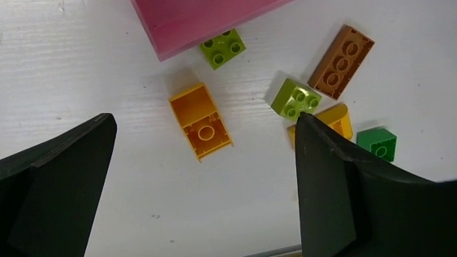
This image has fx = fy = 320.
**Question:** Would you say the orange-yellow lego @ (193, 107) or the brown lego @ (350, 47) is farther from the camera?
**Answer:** The brown lego

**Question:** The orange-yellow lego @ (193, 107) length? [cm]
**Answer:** 5.3 centimetres

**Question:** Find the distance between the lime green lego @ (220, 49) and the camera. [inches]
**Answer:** 9.9 inches

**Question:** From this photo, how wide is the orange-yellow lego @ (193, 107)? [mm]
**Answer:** 31 millimetres

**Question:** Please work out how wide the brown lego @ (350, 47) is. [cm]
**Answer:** 3.3 centimetres

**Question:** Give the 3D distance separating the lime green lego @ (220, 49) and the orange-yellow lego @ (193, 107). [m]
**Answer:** 0.050 metres

